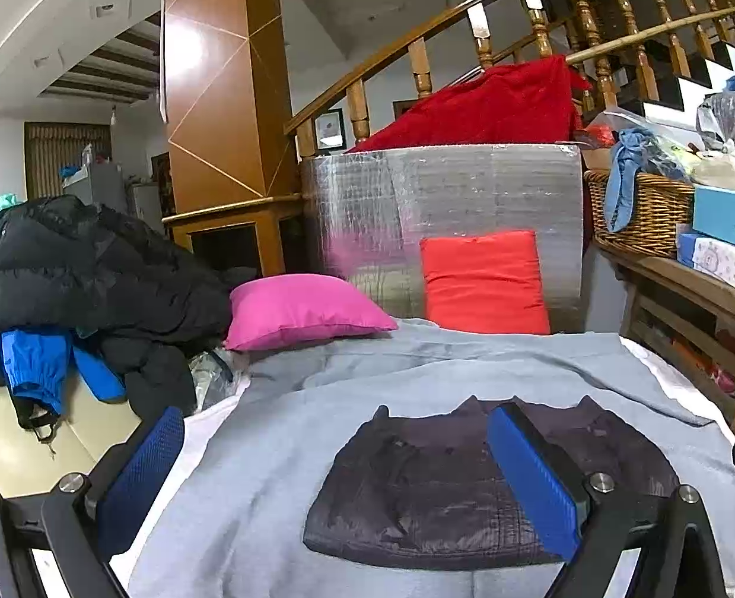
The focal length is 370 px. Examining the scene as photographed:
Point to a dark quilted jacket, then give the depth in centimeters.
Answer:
[430, 493], 42.6 centimeters

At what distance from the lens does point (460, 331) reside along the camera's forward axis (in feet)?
3.256

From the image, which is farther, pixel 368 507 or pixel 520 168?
pixel 520 168

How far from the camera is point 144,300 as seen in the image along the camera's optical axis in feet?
2.151

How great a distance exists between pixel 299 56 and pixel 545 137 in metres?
3.949

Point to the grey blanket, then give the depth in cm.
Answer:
[239,534], 42.1 cm

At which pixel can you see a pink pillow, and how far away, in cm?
(300, 309), 83.6 cm

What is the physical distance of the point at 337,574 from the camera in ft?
1.184

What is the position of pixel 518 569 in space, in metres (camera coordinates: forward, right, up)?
(0.324, 0.194, -0.325)

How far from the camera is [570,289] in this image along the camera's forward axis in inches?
47.32

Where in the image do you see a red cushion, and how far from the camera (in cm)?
(483, 281), 113.8 cm

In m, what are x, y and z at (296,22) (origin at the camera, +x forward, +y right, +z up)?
(2.959, -0.662, 2.901)

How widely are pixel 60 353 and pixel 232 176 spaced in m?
0.822

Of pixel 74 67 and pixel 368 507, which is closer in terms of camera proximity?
pixel 368 507

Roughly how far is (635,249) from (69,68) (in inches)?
180.38

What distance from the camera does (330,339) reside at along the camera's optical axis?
0.908 metres

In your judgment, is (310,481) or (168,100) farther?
(168,100)

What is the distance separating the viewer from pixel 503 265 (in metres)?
1.147

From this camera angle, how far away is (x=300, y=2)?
2.522m

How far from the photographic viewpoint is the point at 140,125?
433.3 cm

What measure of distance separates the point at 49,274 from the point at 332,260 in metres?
1.007
